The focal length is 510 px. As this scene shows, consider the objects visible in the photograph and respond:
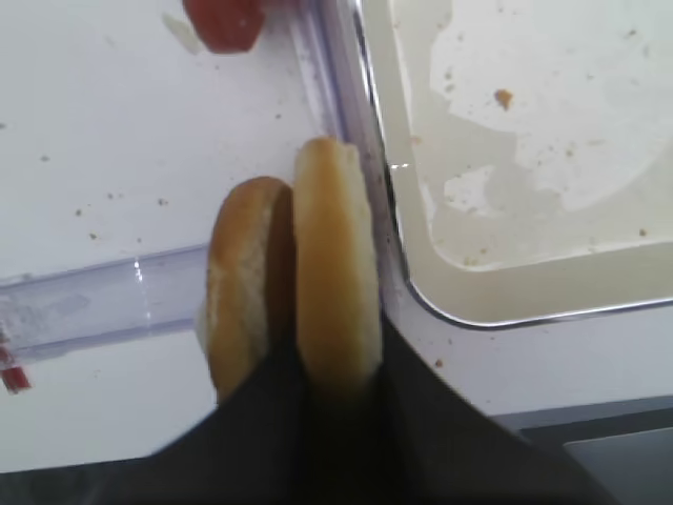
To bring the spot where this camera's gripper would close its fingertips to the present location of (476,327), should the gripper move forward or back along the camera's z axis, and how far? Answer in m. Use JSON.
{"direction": "forward", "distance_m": 0.055}

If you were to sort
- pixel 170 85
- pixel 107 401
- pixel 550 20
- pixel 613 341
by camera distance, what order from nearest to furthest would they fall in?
1. pixel 550 20
2. pixel 170 85
3. pixel 613 341
4. pixel 107 401

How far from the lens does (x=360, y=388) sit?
0.09 metres

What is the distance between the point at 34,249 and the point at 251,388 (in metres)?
0.17

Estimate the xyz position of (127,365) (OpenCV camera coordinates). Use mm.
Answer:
(-92, 60, 228)

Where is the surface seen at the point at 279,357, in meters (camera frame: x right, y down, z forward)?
(-0.011, 0.023, 0.093)

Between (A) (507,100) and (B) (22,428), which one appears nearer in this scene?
(A) (507,100)

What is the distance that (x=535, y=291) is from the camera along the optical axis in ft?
0.59

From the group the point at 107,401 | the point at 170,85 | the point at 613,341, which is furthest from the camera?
the point at 107,401

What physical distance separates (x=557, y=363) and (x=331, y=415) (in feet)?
0.50

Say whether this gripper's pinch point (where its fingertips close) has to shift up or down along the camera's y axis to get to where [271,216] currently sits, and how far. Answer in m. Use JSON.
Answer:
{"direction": "up", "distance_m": 0.031}

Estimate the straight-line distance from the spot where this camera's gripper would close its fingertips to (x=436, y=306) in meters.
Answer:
0.07

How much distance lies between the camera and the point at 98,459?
250mm

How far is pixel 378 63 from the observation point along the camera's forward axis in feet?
0.55

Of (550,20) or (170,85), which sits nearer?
(550,20)

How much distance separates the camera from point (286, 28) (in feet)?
0.56

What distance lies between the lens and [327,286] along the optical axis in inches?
3.51

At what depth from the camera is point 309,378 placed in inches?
3.48

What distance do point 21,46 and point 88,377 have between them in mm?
140

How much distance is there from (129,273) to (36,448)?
0.378ft

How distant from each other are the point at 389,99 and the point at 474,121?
3.0 centimetres

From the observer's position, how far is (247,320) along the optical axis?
0.11 metres

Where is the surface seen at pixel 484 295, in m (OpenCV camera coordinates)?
(0.053, 0.024, 0.185)

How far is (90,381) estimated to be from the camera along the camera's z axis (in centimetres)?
23.3

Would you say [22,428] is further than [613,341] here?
Yes

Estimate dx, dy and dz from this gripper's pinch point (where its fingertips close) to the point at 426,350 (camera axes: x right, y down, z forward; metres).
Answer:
(0.036, 0.023, 0.092)

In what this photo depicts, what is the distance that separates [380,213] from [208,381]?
0.11 m
